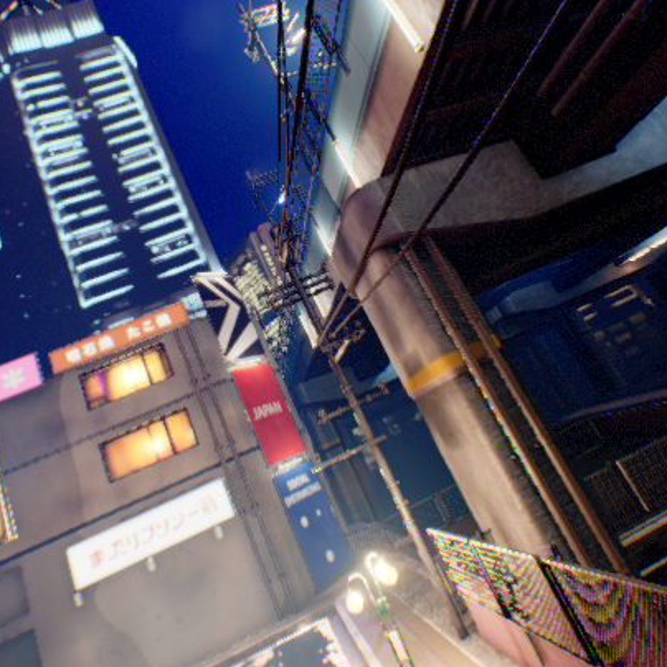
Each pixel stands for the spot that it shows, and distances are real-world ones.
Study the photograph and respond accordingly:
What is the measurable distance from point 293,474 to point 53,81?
58055 mm

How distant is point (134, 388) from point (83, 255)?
35.4 meters

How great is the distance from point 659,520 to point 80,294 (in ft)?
164

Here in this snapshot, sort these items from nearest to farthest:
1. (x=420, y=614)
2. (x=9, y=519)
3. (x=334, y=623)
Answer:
(x=9, y=519)
(x=420, y=614)
(x=334, y=623)

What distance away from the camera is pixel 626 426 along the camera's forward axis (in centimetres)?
2222

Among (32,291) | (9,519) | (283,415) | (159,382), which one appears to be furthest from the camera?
(32,291)

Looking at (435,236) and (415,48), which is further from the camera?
(435,236)

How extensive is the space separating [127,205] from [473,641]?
173 ft

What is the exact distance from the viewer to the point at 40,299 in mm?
49832

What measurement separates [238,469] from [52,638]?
27.8 feet

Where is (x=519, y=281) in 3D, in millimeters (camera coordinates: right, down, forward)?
(9066, -2772, 27103)

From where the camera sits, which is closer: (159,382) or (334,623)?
(334,623)

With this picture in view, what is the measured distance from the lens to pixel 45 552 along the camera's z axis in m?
20.0

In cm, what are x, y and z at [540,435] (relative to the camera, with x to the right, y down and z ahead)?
(400, 189, 1121)

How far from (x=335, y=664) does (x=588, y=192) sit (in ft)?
42.5

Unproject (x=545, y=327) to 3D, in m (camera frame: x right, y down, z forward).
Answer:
(21.98, -1.08, 58.47)

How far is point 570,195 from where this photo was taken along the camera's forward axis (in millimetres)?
12495

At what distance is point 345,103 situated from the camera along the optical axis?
11964 millimetres

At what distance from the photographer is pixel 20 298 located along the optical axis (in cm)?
4961

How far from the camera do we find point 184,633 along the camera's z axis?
2001cm

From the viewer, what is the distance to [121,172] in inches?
2144

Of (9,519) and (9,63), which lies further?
(9,63)

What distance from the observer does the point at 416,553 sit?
64.5 feet
